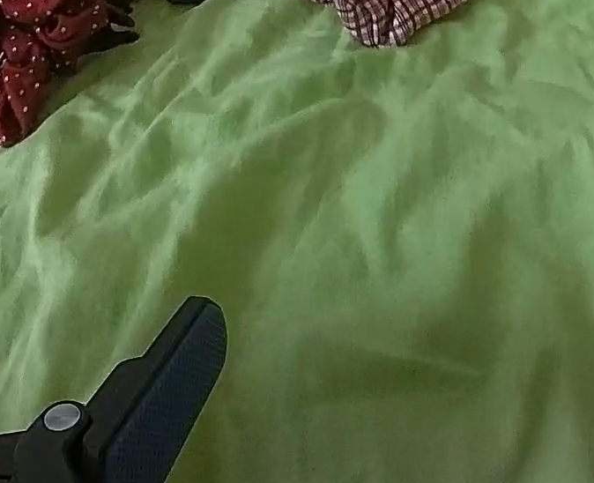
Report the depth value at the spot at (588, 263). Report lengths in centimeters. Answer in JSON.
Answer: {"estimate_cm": 13.6}
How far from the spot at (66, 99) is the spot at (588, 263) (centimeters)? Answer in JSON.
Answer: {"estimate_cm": 21.8}
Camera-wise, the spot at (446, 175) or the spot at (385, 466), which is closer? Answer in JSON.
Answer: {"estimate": "spot at (385, 466)"}
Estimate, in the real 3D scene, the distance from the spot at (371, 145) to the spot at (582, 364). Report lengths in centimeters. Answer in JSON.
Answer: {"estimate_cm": 9.8}
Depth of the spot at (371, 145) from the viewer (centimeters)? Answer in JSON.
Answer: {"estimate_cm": 18.0}
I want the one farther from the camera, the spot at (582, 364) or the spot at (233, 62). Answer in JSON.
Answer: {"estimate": "spot at (233, 62)"}
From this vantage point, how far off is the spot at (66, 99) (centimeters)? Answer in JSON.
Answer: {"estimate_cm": 22.5}
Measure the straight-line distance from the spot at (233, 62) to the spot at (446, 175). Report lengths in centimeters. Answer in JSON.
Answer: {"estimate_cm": 10.9}
